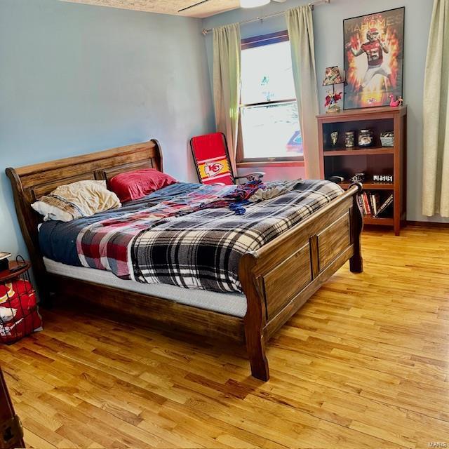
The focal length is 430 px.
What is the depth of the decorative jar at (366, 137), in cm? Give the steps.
Edges: (365, 128), (365, 147)
True size ≈ 18.8 cm
Size in the image = 147 − 128 = 19 px
Depth = focal length × true size ÷ size in the image = 430 × 18.8 ÷ 19 = 425.5 cm
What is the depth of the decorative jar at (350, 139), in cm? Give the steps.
Edges: (349, 130), (349, 148)
True size ≈ 18.0 cm
Size in the image = 148 − 130 = 18 px
Depth = focal length × true size ÷ size in the image = 430 × 18.0 ÷ 18 = 430.0 cm
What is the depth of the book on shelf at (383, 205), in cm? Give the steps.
Edges: (393, 195), (374, 217)
True size ≈ 28.5 cm
Size in the image = √((393 − 374)² + (217 − 195)²) = 29 px
Depth = focal length × true size ÷ size in the image = 430 × 28.5 ÷ 29 = 422.6 cm
